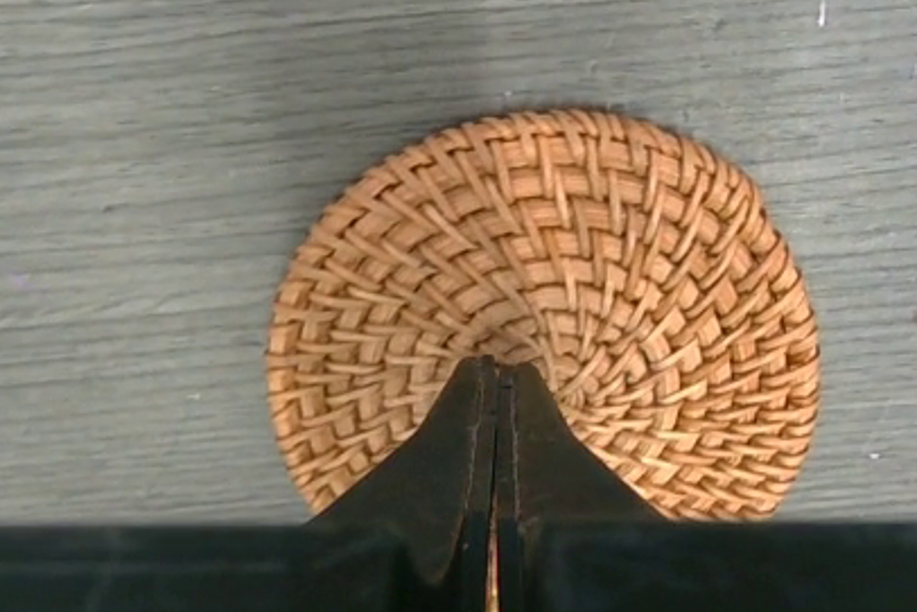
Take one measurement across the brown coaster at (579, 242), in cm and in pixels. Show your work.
Physical span ≈ 9.1 cm
Opposite edges: (277, 306), (815, 318)
Span in the image = √((815 − 277)² + (318 − 306)²) = 538 px
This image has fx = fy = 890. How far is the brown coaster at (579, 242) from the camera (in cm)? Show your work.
Depth = focal length × physical span ÷ span in the image = 890 × 9.1 ÷ 538 = 15.1 cm
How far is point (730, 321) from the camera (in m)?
0.150
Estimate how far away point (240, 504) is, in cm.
16.8
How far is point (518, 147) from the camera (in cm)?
14.0
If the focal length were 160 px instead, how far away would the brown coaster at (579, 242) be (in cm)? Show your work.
Depth = focal length × physical span ÷ span in the image = 160 × 9.1 ÷ 538 = 2.7 cm
